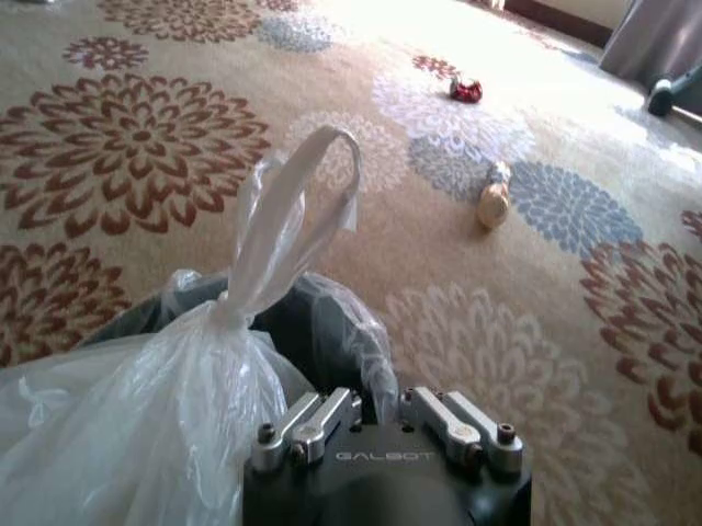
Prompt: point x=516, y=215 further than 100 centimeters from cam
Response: No

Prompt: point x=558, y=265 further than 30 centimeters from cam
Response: Yes

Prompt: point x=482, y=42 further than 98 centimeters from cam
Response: Yes

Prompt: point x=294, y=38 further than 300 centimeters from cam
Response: No

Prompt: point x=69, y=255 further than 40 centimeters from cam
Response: Yes

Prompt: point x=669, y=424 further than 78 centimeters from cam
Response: No

